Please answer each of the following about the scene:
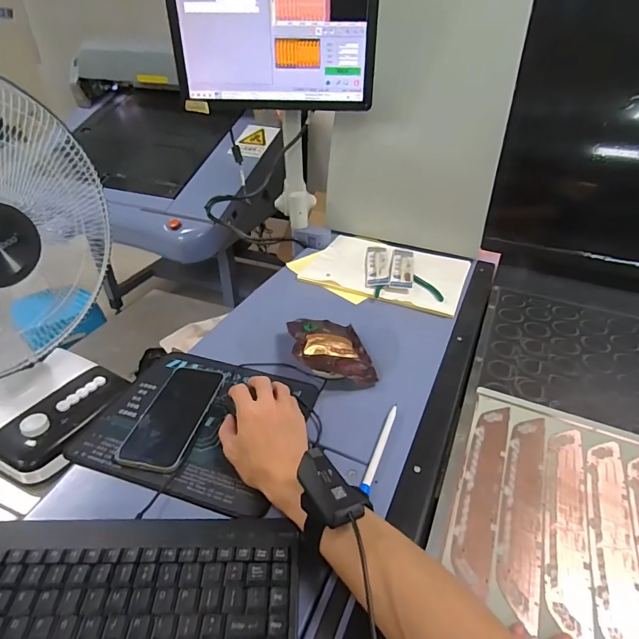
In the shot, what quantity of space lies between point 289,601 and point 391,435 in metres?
0.219

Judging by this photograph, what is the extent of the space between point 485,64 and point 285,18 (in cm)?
39.4

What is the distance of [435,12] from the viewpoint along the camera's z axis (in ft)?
2.635

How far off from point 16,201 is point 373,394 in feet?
2.224

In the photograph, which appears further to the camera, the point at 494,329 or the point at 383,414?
the point at 494,329

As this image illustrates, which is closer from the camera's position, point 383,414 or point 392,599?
point 392,599

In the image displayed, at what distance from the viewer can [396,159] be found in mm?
948

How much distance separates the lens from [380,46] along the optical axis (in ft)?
2.769

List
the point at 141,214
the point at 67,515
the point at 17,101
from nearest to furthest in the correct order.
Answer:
the point at 67,515
the point at 17,101
the point at 141,214

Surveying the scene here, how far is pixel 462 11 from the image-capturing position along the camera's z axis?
0.784m

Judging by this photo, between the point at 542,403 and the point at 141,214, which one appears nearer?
the point at 542,403

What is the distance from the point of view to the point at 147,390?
555 millimetres

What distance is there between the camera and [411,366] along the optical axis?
1.982 feet

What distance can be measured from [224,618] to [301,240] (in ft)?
2.455

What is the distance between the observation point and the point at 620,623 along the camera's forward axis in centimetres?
34.7

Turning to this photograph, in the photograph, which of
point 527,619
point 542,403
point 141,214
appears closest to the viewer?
point 527,619

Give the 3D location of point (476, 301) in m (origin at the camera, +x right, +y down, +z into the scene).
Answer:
(0.293, -0.034, 0.758)

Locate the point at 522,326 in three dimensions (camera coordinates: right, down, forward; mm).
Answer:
(350, 12, 699)

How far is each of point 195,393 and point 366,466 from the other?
23.8 cm

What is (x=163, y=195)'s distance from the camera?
1.484 metres

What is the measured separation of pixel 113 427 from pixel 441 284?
1.969ft

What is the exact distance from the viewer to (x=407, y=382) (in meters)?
0.576

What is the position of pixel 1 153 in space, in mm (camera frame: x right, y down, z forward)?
(-513, -268, 655)
